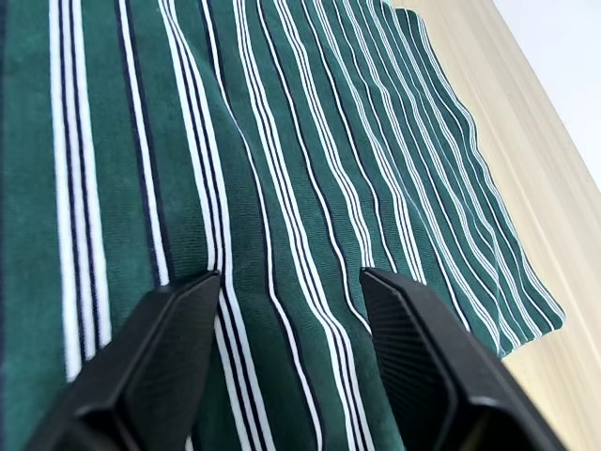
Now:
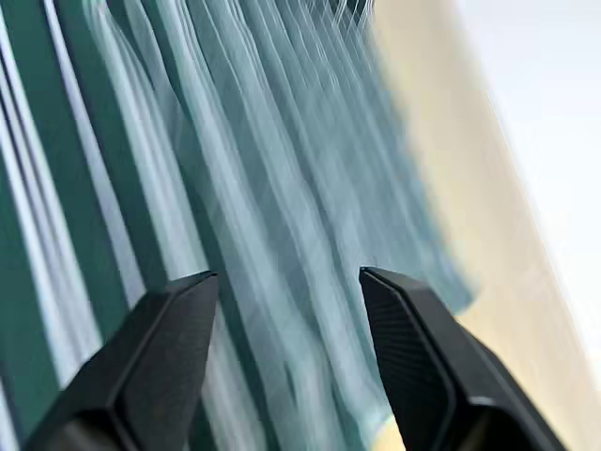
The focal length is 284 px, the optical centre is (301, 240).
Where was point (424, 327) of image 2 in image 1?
on the gripper
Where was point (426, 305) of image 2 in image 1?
on the gripper
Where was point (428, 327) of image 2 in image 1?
on the gripper
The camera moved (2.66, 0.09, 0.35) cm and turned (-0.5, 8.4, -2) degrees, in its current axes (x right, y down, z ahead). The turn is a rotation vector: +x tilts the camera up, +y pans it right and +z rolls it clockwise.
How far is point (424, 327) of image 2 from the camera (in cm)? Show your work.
In image 1: it moves with the camera, so can't triangulate
Depth by eye ≈ 5.9 cm
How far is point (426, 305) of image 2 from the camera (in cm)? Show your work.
In image 1: it moves with the camera, so can't triangulate
Depth by eye ≈ 6.5 cm
